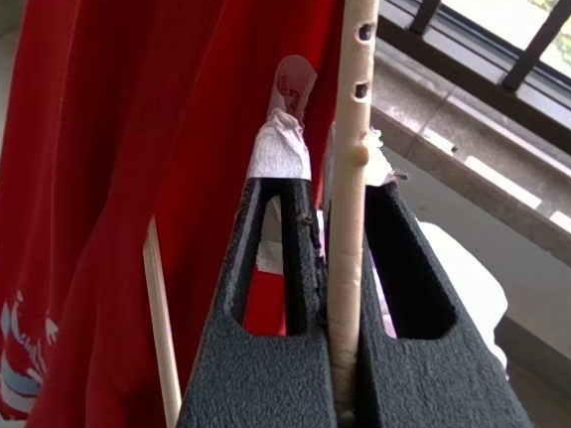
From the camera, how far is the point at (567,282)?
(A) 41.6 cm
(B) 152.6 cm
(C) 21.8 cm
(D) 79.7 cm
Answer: (D)
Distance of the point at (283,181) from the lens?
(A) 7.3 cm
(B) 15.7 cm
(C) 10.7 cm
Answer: (C)
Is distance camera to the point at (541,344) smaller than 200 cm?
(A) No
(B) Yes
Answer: (B)
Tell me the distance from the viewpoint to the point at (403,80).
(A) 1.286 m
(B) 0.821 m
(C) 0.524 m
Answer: (B)
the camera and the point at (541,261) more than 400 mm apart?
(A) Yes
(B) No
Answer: (A)
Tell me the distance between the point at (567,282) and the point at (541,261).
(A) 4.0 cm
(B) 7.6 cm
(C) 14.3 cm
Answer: (A)
